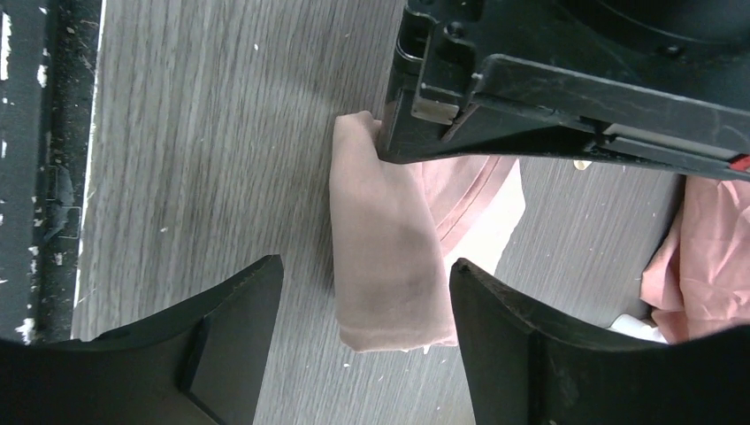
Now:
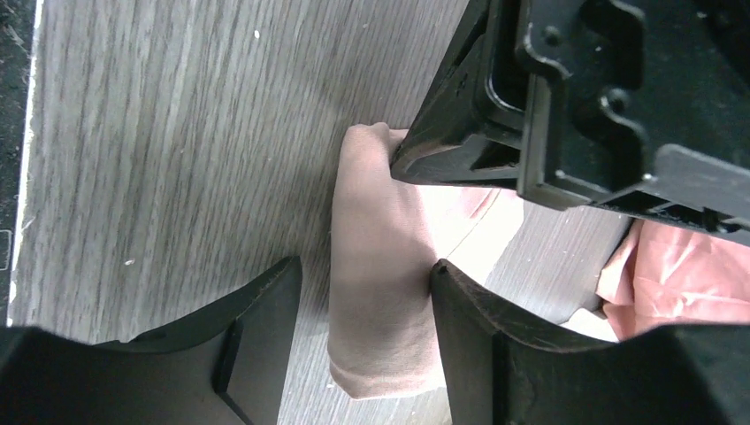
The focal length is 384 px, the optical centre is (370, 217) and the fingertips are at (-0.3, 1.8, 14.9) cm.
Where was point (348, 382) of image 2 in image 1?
[352, 337]
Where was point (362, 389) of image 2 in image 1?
[363, 341]
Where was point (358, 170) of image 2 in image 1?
[349, 154]
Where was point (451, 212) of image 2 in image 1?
[445, 192]
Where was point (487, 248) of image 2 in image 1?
[494, 235]
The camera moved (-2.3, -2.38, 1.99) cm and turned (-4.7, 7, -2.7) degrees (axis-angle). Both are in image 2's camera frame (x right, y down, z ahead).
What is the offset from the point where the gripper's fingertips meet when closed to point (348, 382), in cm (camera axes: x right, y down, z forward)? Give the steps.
In image 1: (352, 337)
Lens distortion: small
With the camera's turn undone = (352, 337) rotated by (4.7, -7, 2.7) degrees = (300, 303)
Disparity in y = 303 − 382 = -79 px
Pixels from centre = 303 − 217 = 86 px
Depth = (focal length × move down − pixels from centre × move ahead) ÷ disparity = (384 × (-2.38) − 86 × 1.99) ÷ (-79) = (-913.92 − 171.14) ÷ (-79) = -1085.06 ÷ (-79) = 13.7 cm
Right of the camera = (x − centre x) × depth ÷ focal length = (348 − 370) × 13.7 ÷ 384 = -0.8 cm
Down from the camera = (y − centre y) × depth ÷ focal length = (382 − 217) × 13.7 ÷ 384 = 5.9 cm
From the fingertips = (right, down, depth) − fingertips = (-0.8, 5.9, 13.7) − (-0.3, 1.8, 14.9) = (-0.5, 4.1, -1.2) cm
Would closing now pinch that exact spot? maybe
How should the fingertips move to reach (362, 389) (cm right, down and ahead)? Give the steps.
In image 1: (363, 341)
Lens distortion: small
With the camera's turn undone = (363, 341) rotated by (4.7, -7, 2.7) degrees = (311, 307)
Disparity in y = 307 − 389 = -82 px
Pixels from centre = 307 − 217 = 90 px
Depth = (focal length × move down − pixels from centre × move ahead) ÷ disparity = (384 × (-2.38) − 90 × 1.99) ÷ (-82) = (-913.92 − 179.1) ÷ (-82) = -1093.02 ÷ (-82) = 13.3 cm
Right of the camera = (x − centre x) × depth ÷ focal length = (362 − 370) × 13.3 ÷ 384 = -0.3 cm
Down from the camera = (y − centre y) × depth ÷ focal length = (389 − 217) × 13.3 ÷ 384 = 6.0 cm
From the fingertips = (right, down, depth) − fingertips = (-0.3, 6.0, 13.3) − (-0.3, 1.8, 14.9) = (0.0, 4.2, -1.6) cm
Would closing now pinch that exact spot? maybe
